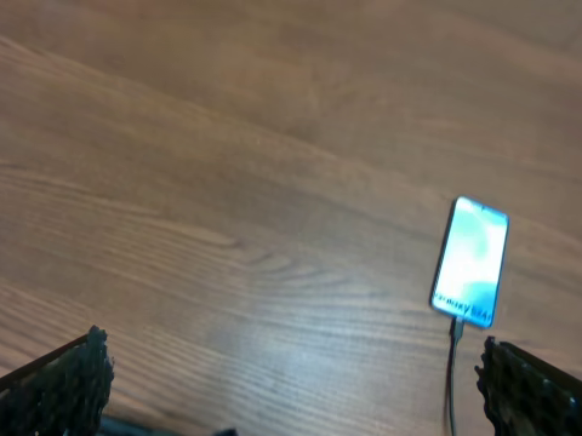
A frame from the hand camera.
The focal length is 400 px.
How much lateral travel brings the tool tip in line with the phone at pixel column 466, row 284?
(1) right 20.1 cm
(2) left 20.1 cm
1
Along the approach vector, what's the offset from the TCP to the phone at pixel column 466, row 284?
(1) 32.1 cm
(2) 6.9 cm
(3) 14.8 cm
1
